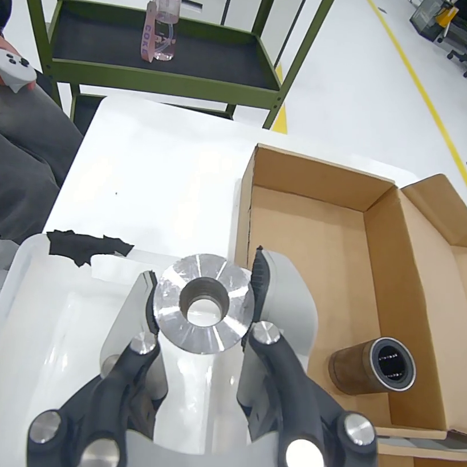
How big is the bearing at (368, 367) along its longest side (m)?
0.086 meters
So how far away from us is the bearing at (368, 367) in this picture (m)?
0.253 meters
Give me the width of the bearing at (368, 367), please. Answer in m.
0.052 meters
